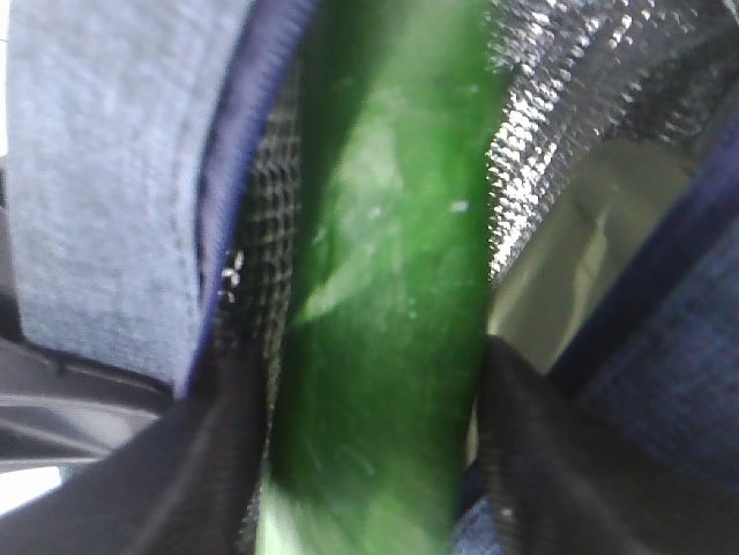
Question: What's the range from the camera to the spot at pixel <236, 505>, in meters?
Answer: 0.098 meters

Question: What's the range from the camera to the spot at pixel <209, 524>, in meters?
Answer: 0.083 meters

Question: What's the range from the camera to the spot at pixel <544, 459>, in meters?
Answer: 0.077 meters

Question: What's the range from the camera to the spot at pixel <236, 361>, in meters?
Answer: 0.103 meters

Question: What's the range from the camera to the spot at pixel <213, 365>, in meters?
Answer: 0.102 meters

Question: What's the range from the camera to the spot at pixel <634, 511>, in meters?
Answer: 0.062 meters

